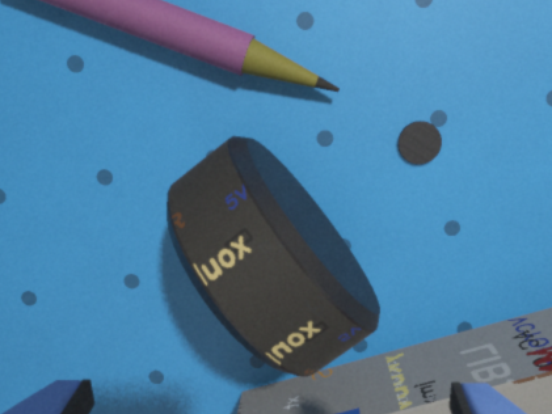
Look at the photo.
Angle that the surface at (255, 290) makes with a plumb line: 84°
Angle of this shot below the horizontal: 77°
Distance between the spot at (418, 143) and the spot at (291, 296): 10 cm
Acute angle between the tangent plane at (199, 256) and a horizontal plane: 29°
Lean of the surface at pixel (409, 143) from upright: 90°
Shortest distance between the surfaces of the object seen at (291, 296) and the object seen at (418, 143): 4 cm
